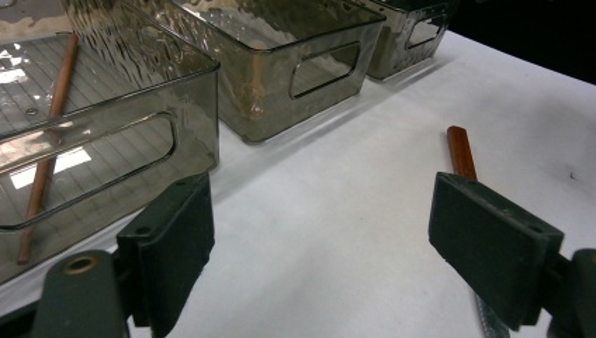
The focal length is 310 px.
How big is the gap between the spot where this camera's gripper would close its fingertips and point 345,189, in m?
0.109

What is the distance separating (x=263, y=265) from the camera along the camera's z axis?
0.555 feet

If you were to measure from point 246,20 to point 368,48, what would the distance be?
0.655 feet

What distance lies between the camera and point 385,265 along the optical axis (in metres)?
0.181

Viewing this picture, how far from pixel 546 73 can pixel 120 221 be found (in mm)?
569

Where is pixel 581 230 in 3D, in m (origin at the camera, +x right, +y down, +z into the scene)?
(0.210, 0.045, 0.225)

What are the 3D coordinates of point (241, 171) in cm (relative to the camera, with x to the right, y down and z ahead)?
(-4.0, 0.1, 21.7)

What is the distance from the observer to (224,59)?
20.7 cm

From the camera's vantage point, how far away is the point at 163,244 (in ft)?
0.217

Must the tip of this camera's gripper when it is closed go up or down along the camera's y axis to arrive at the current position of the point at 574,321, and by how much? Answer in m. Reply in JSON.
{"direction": "down", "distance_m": 0.021}

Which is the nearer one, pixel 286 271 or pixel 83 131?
pixel 83 131

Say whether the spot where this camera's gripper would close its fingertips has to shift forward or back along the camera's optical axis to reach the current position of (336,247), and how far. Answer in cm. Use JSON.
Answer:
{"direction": "forward", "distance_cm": 7.1}

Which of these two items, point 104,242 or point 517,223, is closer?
point 517,223

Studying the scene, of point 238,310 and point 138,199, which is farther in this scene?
point 138,199

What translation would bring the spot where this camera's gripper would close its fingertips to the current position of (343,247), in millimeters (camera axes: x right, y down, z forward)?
(18, 40, 72)

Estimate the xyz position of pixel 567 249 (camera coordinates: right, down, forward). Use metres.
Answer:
(0.186, 0.056, 0.209)

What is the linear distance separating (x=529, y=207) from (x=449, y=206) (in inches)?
7.81

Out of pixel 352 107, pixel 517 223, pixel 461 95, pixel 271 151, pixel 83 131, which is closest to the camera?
pixel 517 223

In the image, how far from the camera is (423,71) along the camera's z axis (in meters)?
0.387

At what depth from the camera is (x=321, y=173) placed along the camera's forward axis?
0.745 ft

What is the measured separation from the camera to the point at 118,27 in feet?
0.773

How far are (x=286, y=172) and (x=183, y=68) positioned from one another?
9.7 cm

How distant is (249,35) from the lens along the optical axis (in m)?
0.379

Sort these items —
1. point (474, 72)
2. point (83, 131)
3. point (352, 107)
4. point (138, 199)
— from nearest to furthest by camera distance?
1. point (83, 131)
2. point (138, 199)
3. point (352, 107)
4. point (474, 72)

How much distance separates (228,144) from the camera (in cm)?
23.6

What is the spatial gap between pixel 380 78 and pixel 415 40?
2.42 inches

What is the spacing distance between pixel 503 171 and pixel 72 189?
32.5 centimetres
